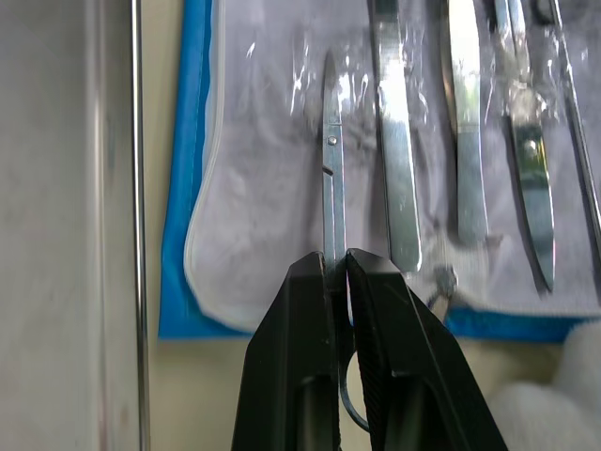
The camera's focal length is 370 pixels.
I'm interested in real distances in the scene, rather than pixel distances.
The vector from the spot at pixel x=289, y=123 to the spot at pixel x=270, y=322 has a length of 7.6 cm.
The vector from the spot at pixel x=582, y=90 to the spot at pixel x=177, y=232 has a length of 14.7 cm.
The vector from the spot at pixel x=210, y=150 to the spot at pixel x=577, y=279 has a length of 13.0 cm.
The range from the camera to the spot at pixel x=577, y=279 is 12.1 cm.
